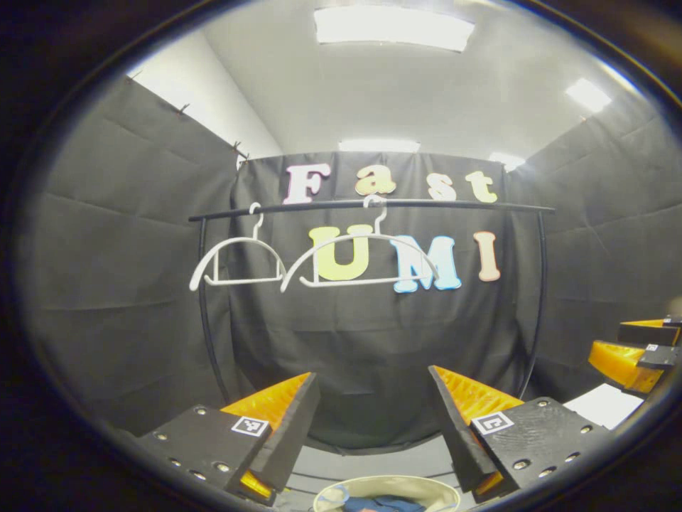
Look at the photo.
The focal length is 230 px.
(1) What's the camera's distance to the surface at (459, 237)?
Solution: 100.5 centimeters
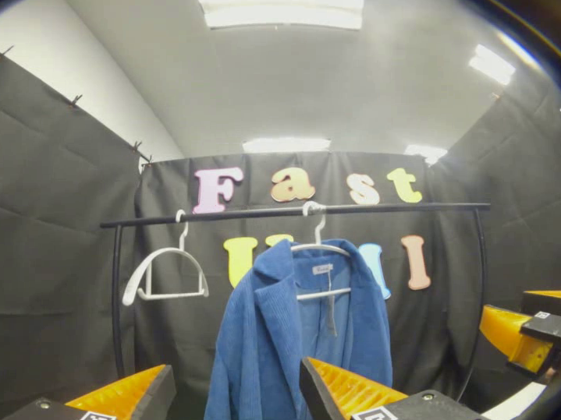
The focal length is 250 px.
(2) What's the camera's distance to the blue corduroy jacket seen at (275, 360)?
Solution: 31.0 centimeters
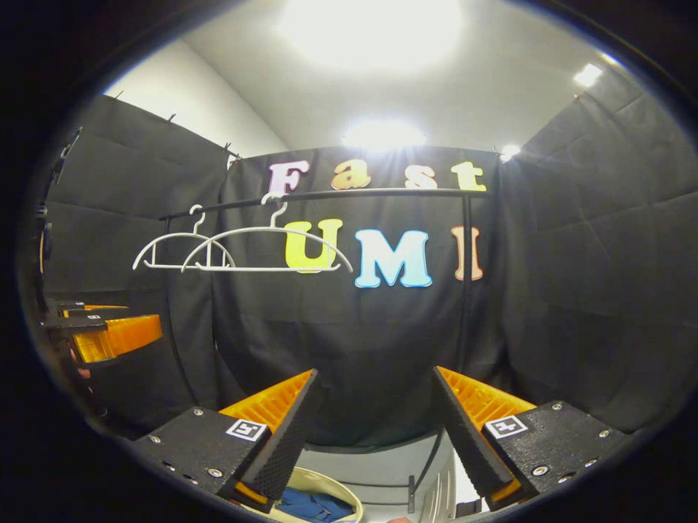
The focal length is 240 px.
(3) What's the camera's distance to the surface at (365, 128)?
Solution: 248.0 centimeters
